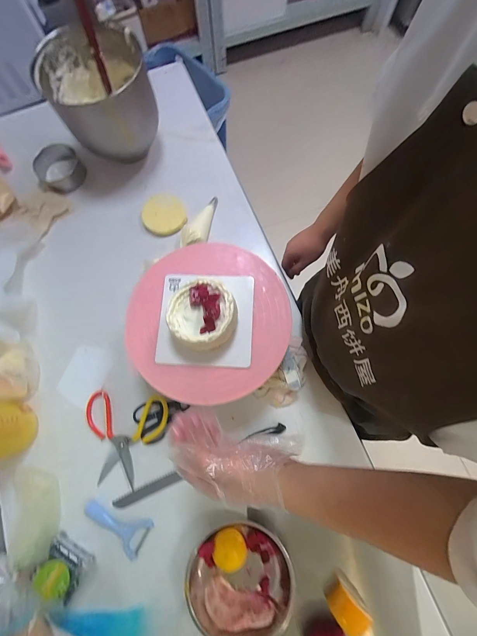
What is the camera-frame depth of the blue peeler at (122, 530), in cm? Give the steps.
Edges: (84, 509), (144, 541)
Actual size across the view ≈ 13.0 cm
Size in the image = sqrt((144 - 84)^2 + (541 - 509)^2) = 68 px
Focal length ≈ 280 px
Distance from the camera = focal length * actual size / size in the image = 280 * 13.0 / 68 = 53.5 cm
